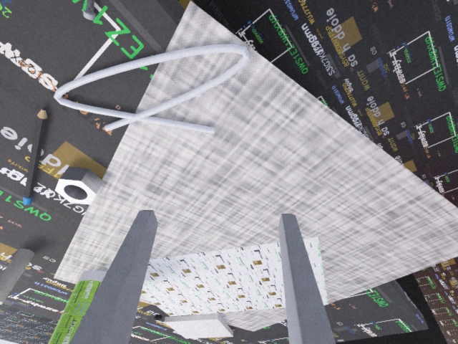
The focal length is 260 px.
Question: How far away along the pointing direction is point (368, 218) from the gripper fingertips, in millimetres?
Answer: 93 millimetres

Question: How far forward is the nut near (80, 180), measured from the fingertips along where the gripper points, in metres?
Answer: 0.077 metres

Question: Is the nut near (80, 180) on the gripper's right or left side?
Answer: left

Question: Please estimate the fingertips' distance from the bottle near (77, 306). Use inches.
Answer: 13.0 inches

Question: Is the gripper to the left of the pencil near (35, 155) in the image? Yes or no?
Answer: no

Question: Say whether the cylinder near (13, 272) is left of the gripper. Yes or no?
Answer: yes

